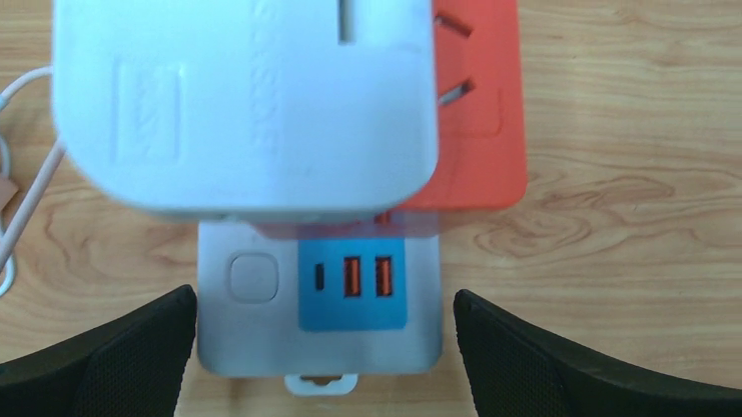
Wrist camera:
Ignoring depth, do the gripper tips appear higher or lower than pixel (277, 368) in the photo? higher
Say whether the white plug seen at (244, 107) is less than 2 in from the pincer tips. no
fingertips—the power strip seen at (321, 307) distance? about 17 mm
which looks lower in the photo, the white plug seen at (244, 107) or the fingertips the fingertips
